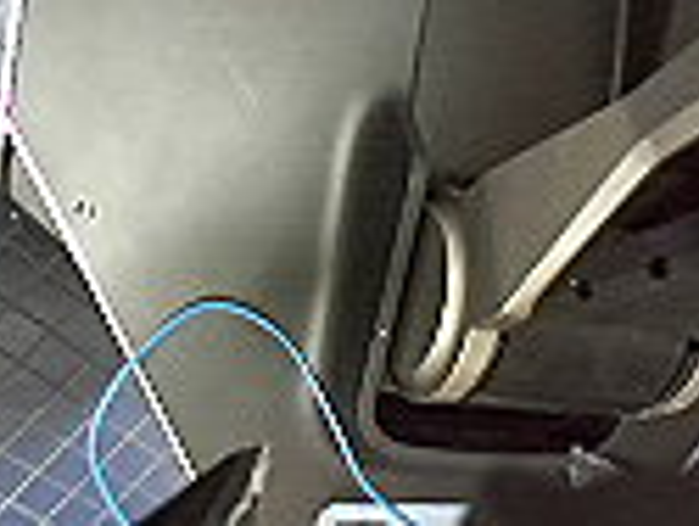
Q1. distance from the spot at pixel (209, 411) to the grey robot panel at pixel (209, 170)?
A1. ~14.6 centimetres.

Q2. What distance is the grey robot panel at pixel (209, 170) from the camera at?
A2. ~29.2 centimetres.

Q3. Is the spot at pixel (696, 366) nearer to the point the photo was taken from than the spot at pixel (321, 500)? (Y/N)
A3. Y.

Q4. Which of the spot at pixel (427, 478) or the spot at pixel (657, 304) is the shorter distance from the camera?
A4. The spot at pixel (657, 304).

Q5. how much further is the spot at pixel (209, 411) than the spot at pixel (601, 243) from the cam
A5. ~10.0 centimetres.

Q6. how far between the spot at pixel (321, 500) and the spot at pixel (584, 265)
A6. ~23.5 centimetres.

Q7. What's the distance from my viewpoint to the spot at pixel (584, 265)?
A7. ~20.8 centimetres.

Q8. Work out how far the spot at pixel (696, 366) is from the spot at pixel (427, 478).
A8. ~18.0 centimetres.

